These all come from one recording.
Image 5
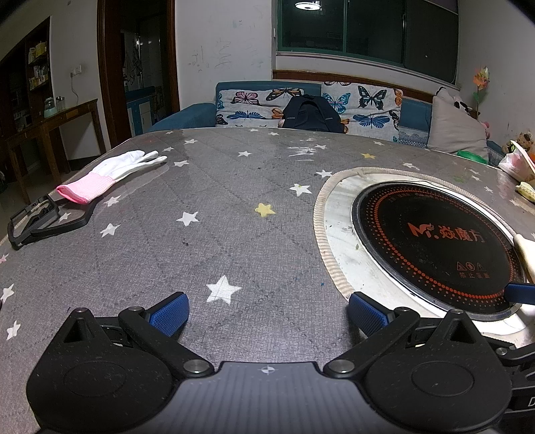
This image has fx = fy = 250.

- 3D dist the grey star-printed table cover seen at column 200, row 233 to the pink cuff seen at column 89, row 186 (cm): 18.9
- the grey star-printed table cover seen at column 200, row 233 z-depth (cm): 19.0
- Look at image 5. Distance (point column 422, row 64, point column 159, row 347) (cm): 308.1
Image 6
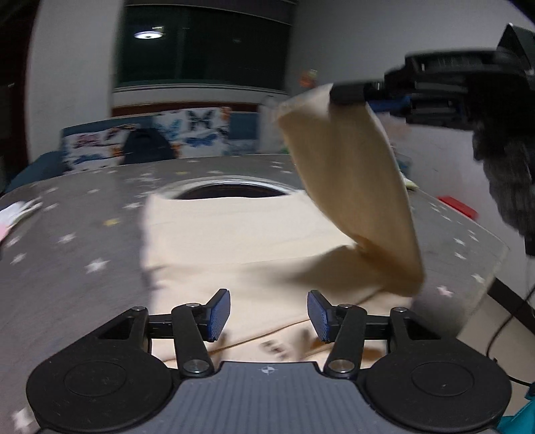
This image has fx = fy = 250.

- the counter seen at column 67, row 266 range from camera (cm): 22.6
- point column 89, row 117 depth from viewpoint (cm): 142.3
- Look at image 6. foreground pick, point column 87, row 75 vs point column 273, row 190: point column 273, row 190
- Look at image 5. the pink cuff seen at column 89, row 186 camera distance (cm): 24.6
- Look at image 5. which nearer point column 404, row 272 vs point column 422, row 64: point column 404, row 272
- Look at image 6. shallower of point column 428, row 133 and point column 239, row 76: point column 428, row 133
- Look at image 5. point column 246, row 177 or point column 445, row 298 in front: point column 445, row 298
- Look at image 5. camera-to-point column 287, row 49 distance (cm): 197.9
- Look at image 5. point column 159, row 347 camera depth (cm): 6.6
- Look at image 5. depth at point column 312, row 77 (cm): 181.4
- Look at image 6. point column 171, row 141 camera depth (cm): 166.7
